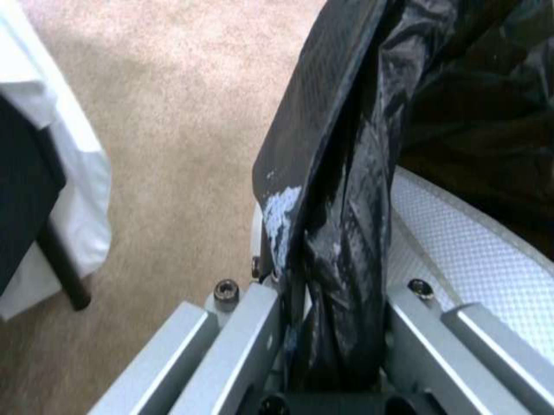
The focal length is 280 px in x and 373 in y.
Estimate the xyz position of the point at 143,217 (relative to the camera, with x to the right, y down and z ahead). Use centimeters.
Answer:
(-26.3, 1.2, 55.0)

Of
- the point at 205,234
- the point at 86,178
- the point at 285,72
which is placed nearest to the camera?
the point at 86,178

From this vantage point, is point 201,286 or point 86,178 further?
point 201,286

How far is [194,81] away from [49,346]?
0.57 metres

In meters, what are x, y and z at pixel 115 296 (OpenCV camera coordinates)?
(-0.272, 0.110, 0.469)

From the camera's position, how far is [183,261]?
0.52m

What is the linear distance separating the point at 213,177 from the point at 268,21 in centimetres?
62.4

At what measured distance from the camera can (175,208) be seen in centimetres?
57.5

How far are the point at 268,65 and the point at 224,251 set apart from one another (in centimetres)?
53.4

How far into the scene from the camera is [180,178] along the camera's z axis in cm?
61.1

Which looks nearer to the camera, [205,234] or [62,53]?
[205,234]

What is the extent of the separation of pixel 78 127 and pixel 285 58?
800 millimetres

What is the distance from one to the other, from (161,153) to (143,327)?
0.30 m

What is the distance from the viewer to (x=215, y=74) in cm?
81.2

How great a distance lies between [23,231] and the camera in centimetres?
27.5

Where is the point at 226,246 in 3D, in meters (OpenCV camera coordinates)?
(-0.100, 0.057, 0.557)

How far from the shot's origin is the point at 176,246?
1.754 feet

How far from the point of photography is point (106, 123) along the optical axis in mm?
641

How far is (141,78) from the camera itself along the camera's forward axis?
73.8cm

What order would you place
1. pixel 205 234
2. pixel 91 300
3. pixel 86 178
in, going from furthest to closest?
pixel 205 234 > pixel 91 300 > pixel 86 178

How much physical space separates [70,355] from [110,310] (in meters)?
0.07

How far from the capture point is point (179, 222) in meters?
0.56

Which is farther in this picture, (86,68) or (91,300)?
(86,68)
